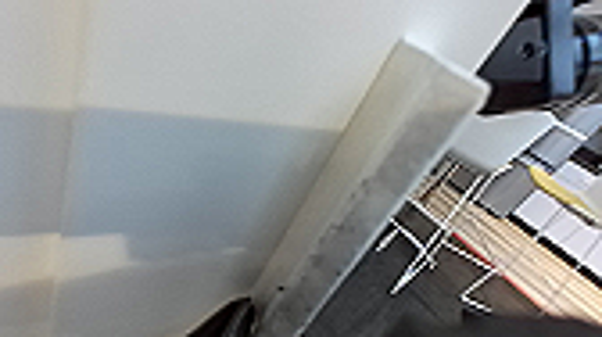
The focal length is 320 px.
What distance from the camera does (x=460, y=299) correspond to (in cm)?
196.3
